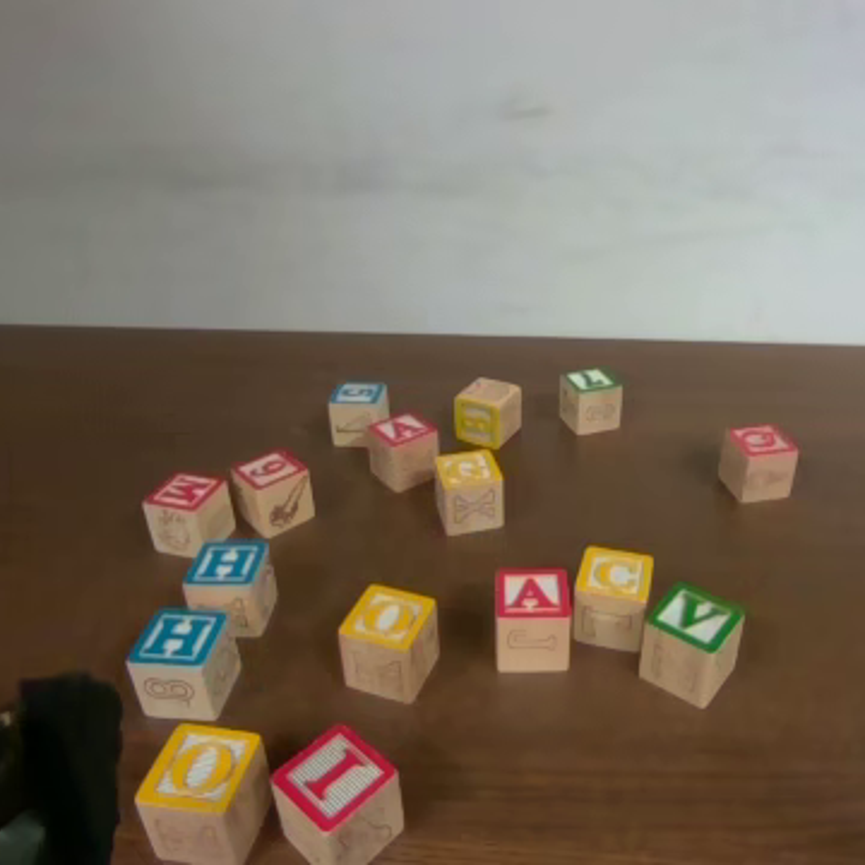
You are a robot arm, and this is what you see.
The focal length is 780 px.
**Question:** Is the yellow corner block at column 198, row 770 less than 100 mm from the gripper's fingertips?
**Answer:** Nope

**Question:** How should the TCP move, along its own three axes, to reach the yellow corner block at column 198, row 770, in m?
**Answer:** Left 0.097 m, down 0.135 m, forward 0.106 m

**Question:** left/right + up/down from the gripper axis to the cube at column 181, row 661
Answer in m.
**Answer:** Left 0.118 m, down 0.130 m

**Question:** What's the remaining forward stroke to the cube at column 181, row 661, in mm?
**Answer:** ~150 mm

